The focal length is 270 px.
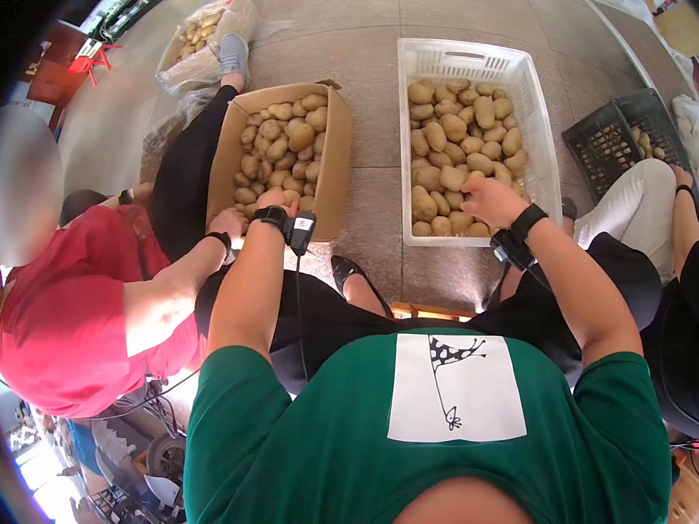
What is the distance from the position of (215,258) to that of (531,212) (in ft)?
1.80

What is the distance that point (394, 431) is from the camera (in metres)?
0.18

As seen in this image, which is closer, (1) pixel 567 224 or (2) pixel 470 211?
(2) pixel 470 211

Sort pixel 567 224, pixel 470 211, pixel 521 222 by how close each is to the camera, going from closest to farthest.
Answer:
1. pixel 521 222
2. pixel 470 211
3. pixel 567 224

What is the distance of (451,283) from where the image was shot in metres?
0.69

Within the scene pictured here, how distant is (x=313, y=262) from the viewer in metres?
0.77

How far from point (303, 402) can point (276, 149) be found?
60.8 cm

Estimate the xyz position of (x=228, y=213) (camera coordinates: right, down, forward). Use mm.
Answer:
(-291, -115, 588)

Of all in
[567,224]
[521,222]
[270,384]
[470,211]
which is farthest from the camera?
[567,224]

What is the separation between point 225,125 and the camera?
0.60 metres

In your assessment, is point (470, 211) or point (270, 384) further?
point (470, 211)

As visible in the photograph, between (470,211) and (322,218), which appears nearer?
(470,211)

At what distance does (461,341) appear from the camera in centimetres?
26.9

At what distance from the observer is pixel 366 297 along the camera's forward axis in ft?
2.09

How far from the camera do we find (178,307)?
0.36 m

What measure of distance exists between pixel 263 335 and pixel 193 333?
0.923 ft

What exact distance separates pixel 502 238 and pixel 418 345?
202 millimetres

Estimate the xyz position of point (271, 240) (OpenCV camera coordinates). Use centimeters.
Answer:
(-11.7, -3.2, 38.8)

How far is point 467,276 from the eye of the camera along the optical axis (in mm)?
682

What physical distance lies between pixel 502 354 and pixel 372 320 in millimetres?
229

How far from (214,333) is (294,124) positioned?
526mm

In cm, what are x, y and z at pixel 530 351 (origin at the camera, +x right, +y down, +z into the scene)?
(20.1, 10.1, 23.8)

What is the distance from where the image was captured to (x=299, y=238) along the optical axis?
1.373 ft
